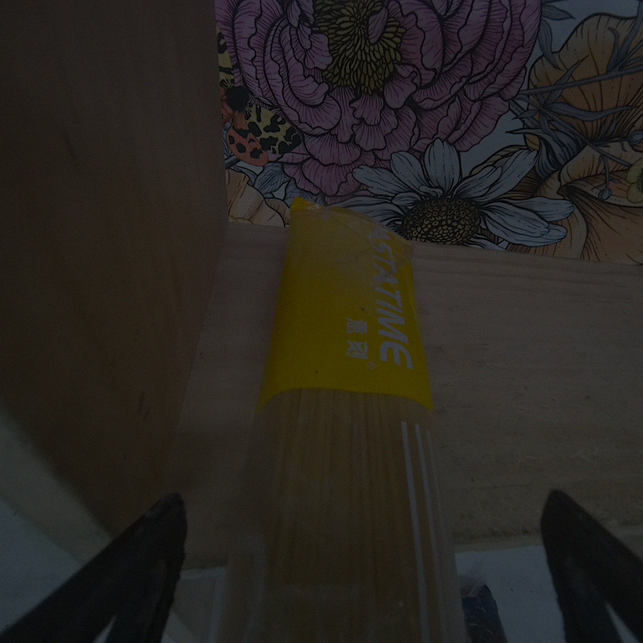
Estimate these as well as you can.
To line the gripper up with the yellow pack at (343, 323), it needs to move 0.9 cm to the left.
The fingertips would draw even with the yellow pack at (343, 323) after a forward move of 8.3 cm.
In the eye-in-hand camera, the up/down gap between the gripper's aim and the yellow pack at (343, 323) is 0.9 cm up.
